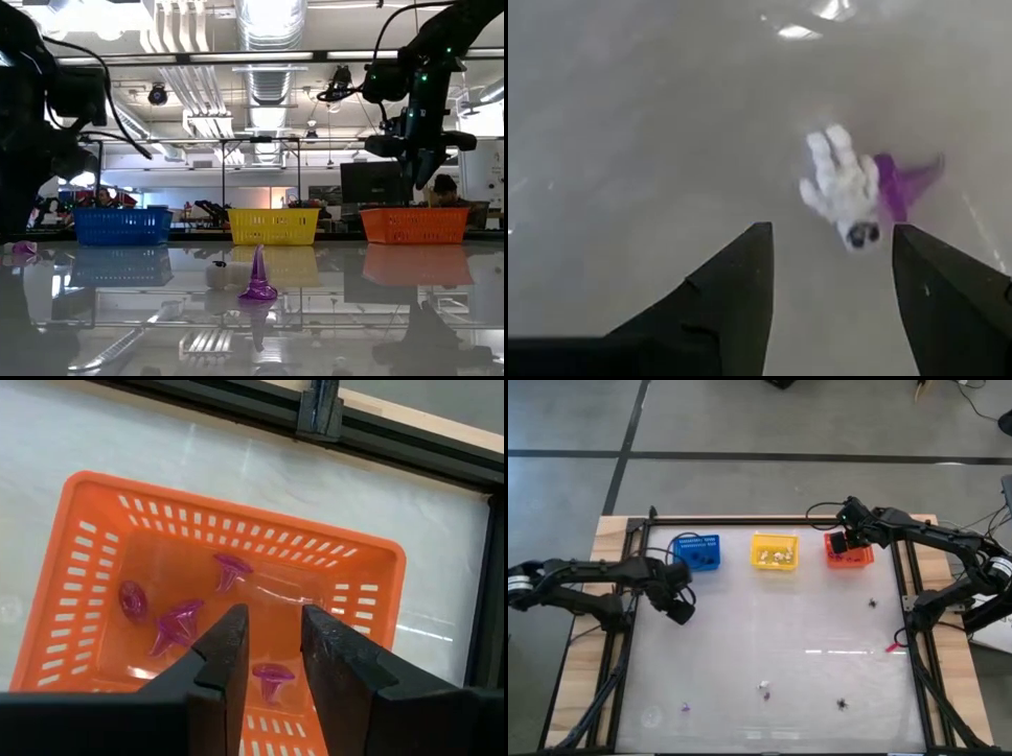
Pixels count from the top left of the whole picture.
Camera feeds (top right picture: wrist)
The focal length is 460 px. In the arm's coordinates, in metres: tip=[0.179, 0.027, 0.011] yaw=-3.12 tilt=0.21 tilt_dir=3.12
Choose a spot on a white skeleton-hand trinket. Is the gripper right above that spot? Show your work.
White skeleton-hand trinket: pixel (842, 188)
Where the gripper would land: (822, 220)
Error right in the image ≈ 0.004 m
Error up in the image ≈ 0.010 m
Image right, in the arm's axes = (cos(yaw), sin(yaw)) = (cos(-3.12), sin(-3.12)) = (-1.000, -0.022)
Image up, in the arm's axes = (-sin(yaw), cos(yaw)) = (0.022, -1.000)
Move = error right × image right + error up × image up = 0.004 × (-1.000, -0.022) + 0.010 × (0.022, -1.000) = (-0.004, -0.010) m
Target = tip + move = (0.179, 0.027) + (-0.004, -0.010) = (0.175, 0.017) m
Distance to move = √((-0.004)² + (-0.010)²) = 0.011 m
Lined up (within 0.02 m)? 0.011 < 0.02, so yes
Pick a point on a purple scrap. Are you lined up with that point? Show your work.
Purple scrap: pixel (903, 183)
Where the gripper would land: (822, 220)
Error right in the image ≈ 0.026 m
Error up in the image ≈ 0.005 m
Image right, in the arm's axes = (cos(yaw), sin(yaw)) = (cos(-3.12), sin(-3.12)) = (-1.000, -0.022)
Image up, in the arm's axes = (-sin(yaw), cos(yaw)) = (0.022, -1.000)
Move = error right × image right + error up × image up = 0.026 × (-1.000, -0.022) + 0.005 × (0.022, -1.000) = (-0.026, -0.006) m
Target = tip + move = (0.179, 0.027) + (-0.026, -0.006) = (0.153, 0.021) m
Distance to move = √((-0.026)² + (-0.006)²) = 0.027 m
Lined up (within 0.02 m)? 0.027 ≥ 0.02, so no
